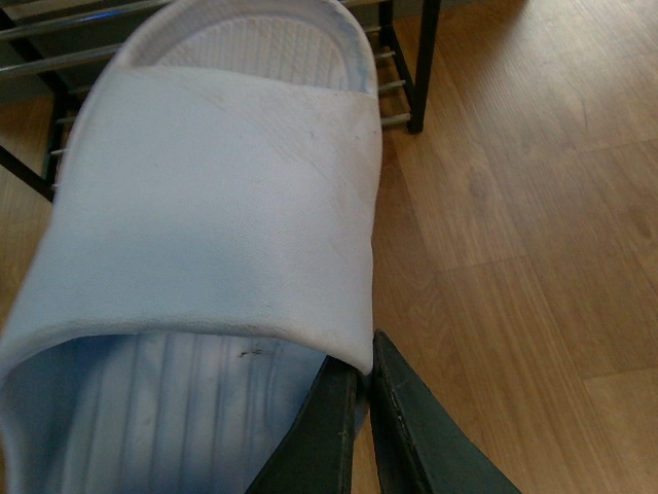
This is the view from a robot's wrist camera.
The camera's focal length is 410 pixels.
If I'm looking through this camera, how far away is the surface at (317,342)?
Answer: 80 mm
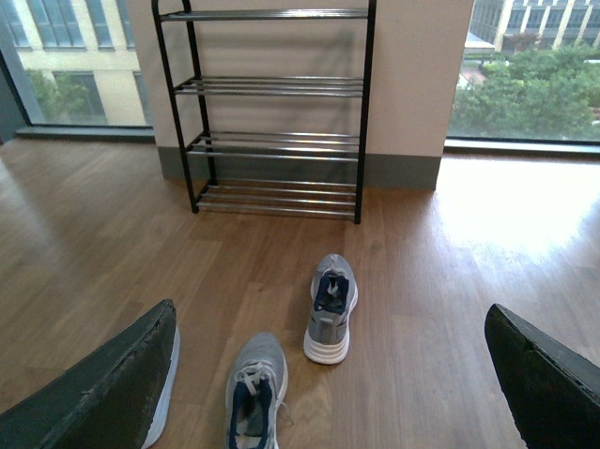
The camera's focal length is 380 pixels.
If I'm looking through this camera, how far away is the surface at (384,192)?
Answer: 1277 mm
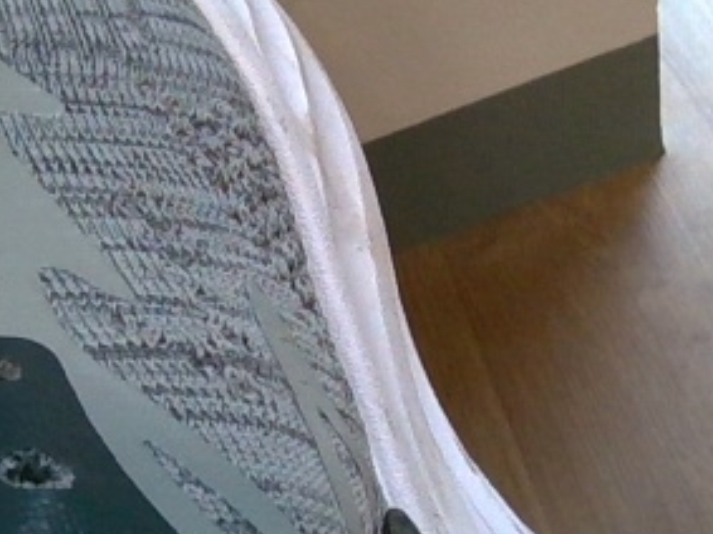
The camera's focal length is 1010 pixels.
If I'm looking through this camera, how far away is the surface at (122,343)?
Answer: 80 mm
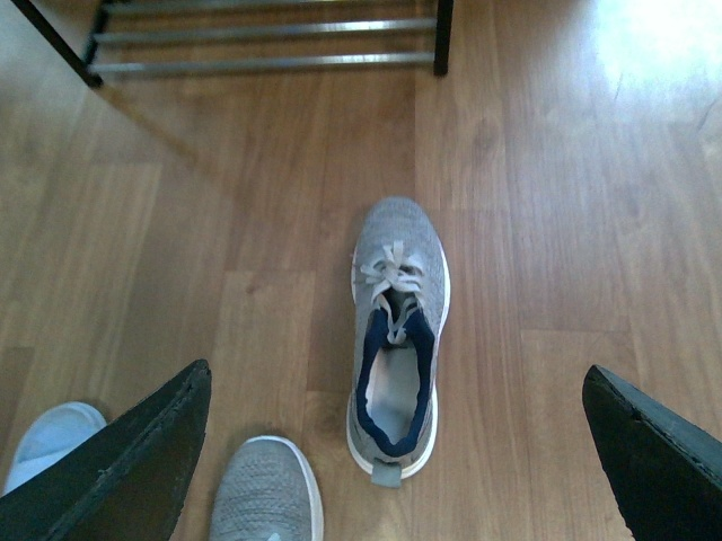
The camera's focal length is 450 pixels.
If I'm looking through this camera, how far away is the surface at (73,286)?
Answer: 543 mm
